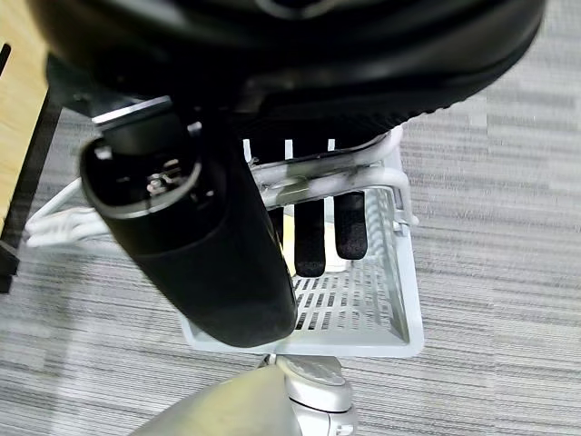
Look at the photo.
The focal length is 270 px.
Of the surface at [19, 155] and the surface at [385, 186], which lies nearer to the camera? The surface at [385, 186]
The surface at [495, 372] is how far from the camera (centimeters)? About 55.0cm
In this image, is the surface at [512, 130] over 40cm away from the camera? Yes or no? Yes
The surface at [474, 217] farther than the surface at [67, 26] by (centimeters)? About 57.7cm
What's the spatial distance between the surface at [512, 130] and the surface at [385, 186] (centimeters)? About 77.1cm
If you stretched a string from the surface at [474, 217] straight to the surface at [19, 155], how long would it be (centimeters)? About 102.5cm
